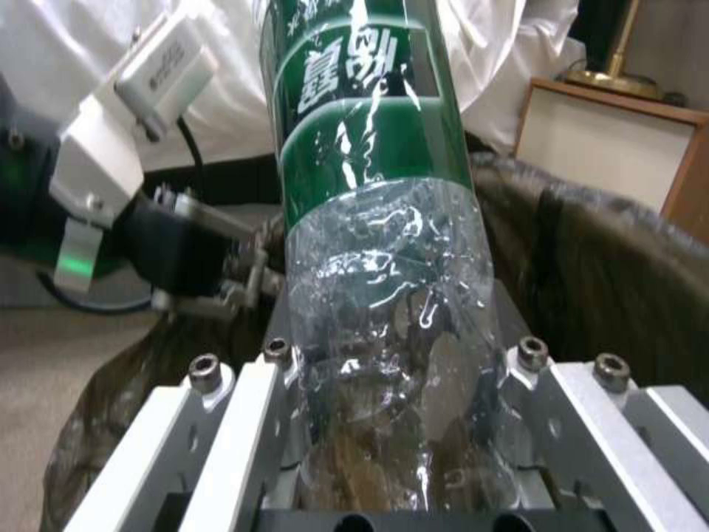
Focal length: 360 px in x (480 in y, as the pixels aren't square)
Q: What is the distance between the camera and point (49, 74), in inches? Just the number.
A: 18.6
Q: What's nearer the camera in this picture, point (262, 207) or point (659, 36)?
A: point (262, 207)
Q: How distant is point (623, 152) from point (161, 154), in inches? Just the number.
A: 35.5
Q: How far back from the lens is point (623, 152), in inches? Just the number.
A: 29.5
